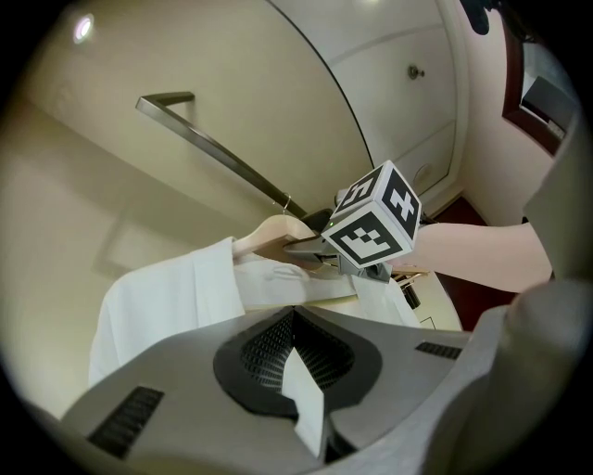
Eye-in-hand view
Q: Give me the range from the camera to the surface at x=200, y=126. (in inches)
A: 10.5in
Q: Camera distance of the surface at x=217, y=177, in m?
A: 0.395m
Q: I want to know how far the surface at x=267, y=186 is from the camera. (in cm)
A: 46.0cm
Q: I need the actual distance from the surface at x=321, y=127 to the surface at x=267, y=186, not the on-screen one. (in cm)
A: 25.4cm
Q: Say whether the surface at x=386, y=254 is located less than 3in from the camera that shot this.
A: Nope
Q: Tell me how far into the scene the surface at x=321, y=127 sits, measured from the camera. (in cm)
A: 34.7cm
